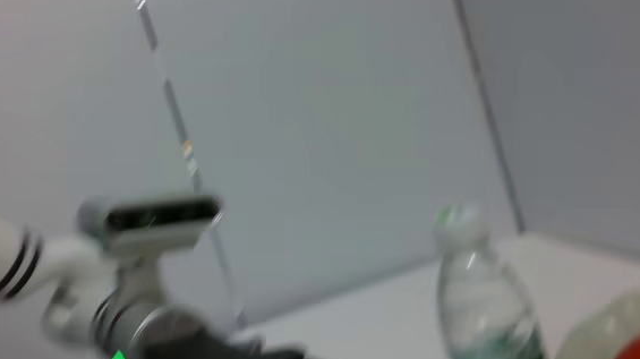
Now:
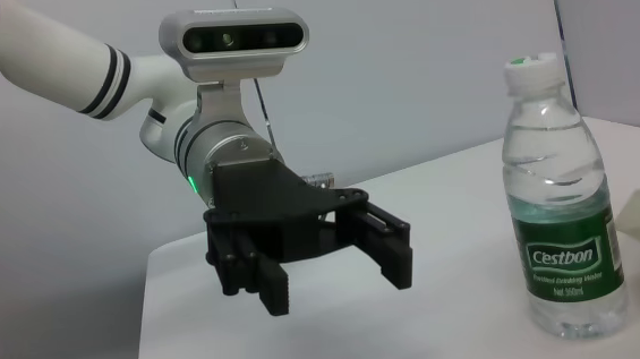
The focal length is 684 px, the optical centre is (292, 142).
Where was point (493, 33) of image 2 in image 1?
[433, 153]
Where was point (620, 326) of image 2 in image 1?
out of view
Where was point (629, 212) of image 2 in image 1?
[565, 356]
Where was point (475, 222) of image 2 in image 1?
[426, 353]
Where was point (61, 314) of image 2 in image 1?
out of view
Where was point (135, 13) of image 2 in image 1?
[82, 150]
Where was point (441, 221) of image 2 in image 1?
[393, 352]
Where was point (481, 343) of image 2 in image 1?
out of view
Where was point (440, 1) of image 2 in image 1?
[381, 125]
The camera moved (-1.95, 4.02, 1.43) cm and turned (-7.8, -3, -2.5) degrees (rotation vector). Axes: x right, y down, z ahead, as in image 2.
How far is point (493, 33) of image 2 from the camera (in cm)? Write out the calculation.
Same point in image 1: (433, 153)
Lens distortion: small
With the camera's turn undone = (433, 153) rotated by (7.8, 3, 2.5) degrees = (473, 66)
Parallax in y = 66 - 33 = 33 px
Pixels from centre = 66 - 142 = -76 px
Depth = (focal length × move down - pixels from centre × move ahead) / parallax = (684 × 4.02 - (-76) × 1.43) / 33 = (2749.68 - (-108.68)) / 33 = 2858.36 / 33 = 86.6 cm
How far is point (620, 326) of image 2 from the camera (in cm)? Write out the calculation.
Same point in image 1: out of view, so can't triangulate
Depth by eye ≈ 42.9 cm
